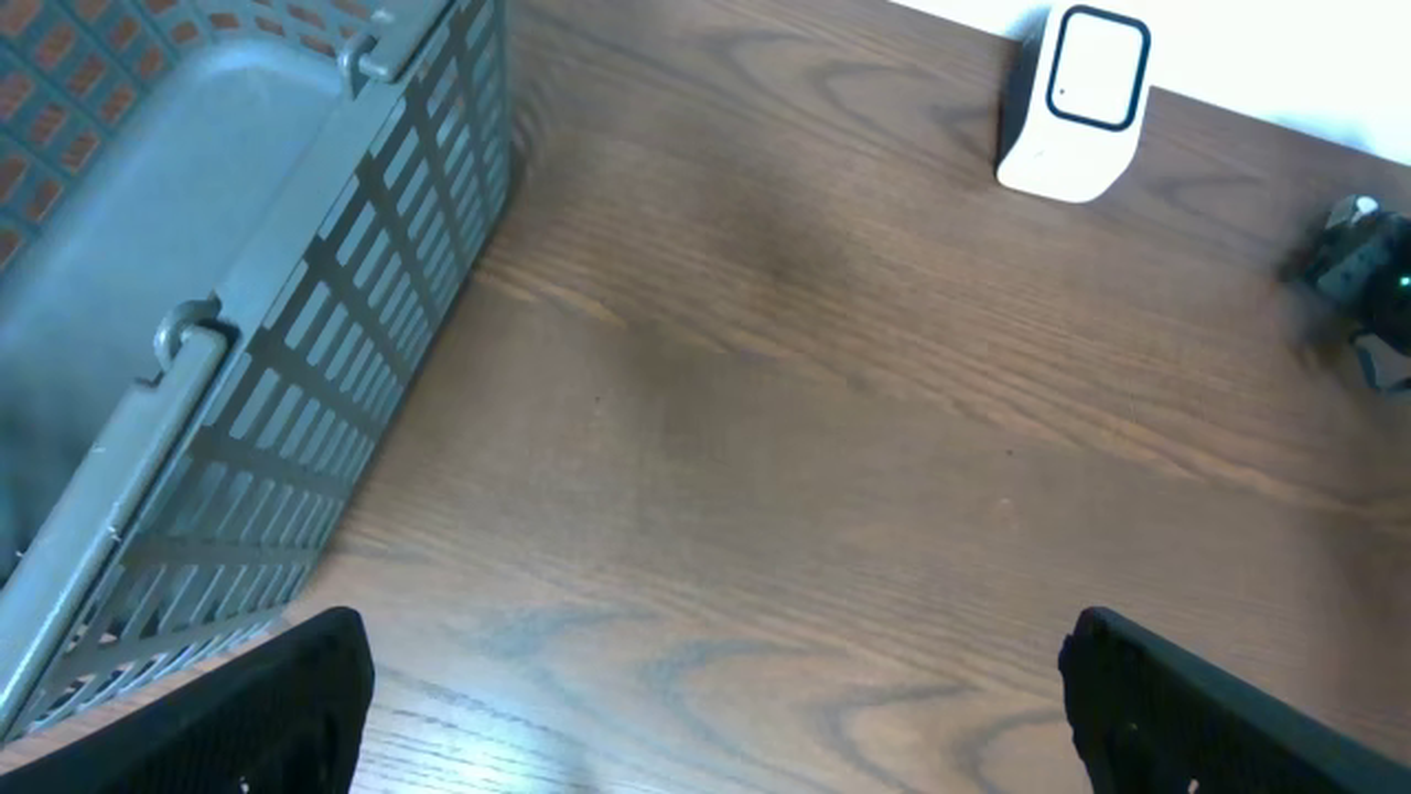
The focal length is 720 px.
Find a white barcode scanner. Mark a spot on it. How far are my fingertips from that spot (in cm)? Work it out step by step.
Where the fingertips would meet: at (702, 650), depth ≈ 9.5 cm
White barcode scanner: at (1081, 78), depth ≈ 52.7 cm
Ahead = object depth - fingertip depth = 52.7 - 9.5 = 43.2 cm
Right of the fingertips ≈ 27.7 cm
Down from the fingertips ≈ -27.0 cm
Straight-line distance = √(ahead² + right² + down²) = √(43.2² + 27.7² + (-27.0)²) = 58.0 cm
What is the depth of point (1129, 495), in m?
0.528
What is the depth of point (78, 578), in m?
0.203
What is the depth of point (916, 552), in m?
0.495
